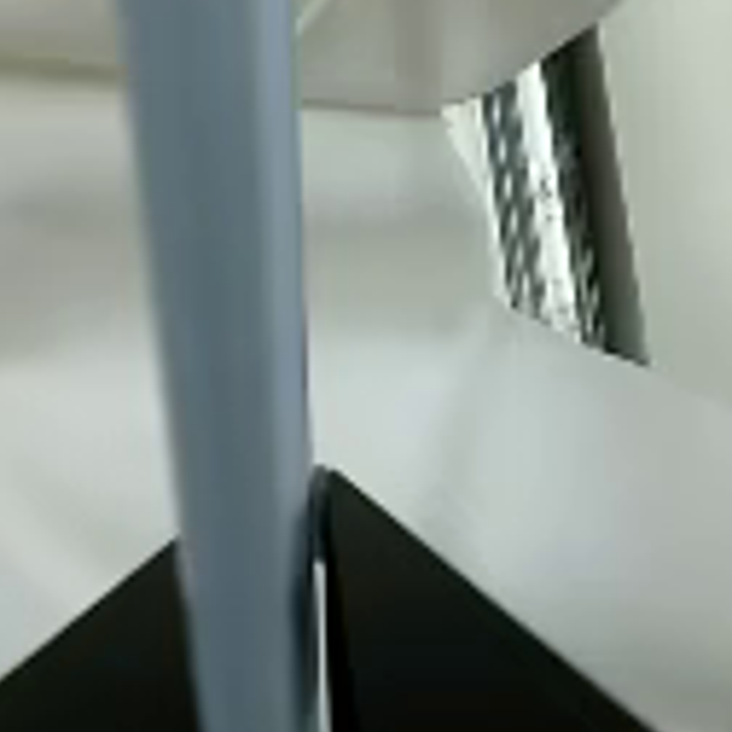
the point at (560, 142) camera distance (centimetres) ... 34
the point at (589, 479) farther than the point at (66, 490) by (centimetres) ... 5
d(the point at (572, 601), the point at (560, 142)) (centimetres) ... 11
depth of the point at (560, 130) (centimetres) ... 34
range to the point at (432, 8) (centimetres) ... 31
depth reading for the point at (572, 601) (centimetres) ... 31
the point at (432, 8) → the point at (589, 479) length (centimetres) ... 11
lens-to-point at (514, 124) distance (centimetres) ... 34
